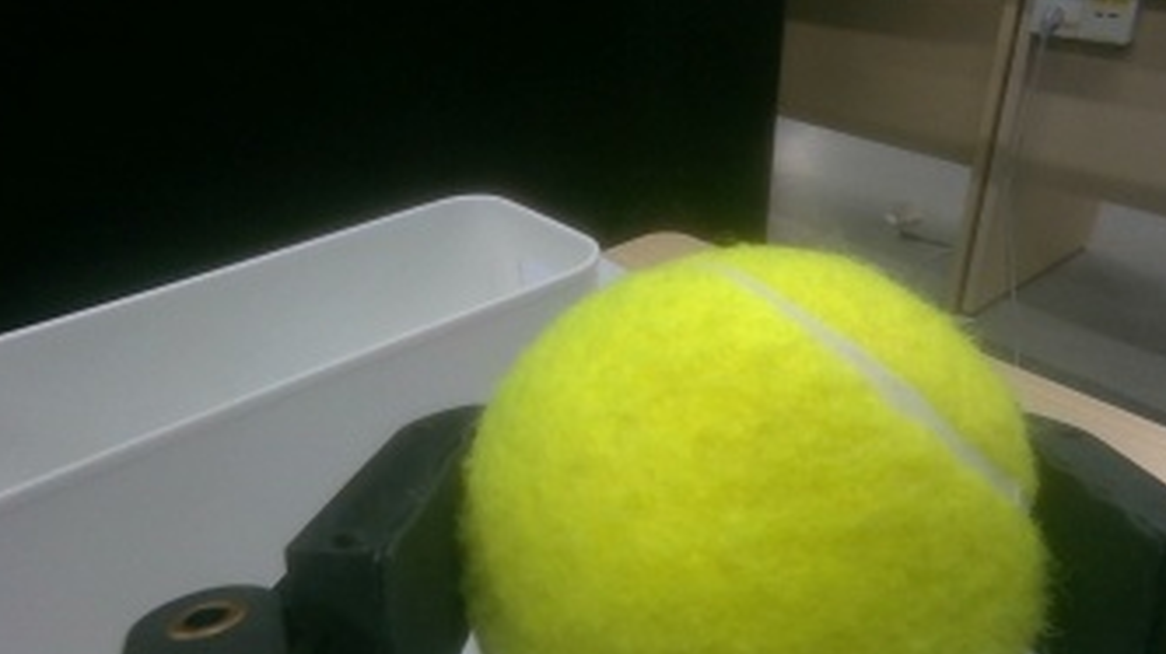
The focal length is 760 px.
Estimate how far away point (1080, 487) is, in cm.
7.9
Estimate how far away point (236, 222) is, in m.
0.894
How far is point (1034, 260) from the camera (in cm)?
184.9
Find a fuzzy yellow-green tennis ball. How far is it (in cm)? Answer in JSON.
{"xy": [754, 550], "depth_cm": 6.8}
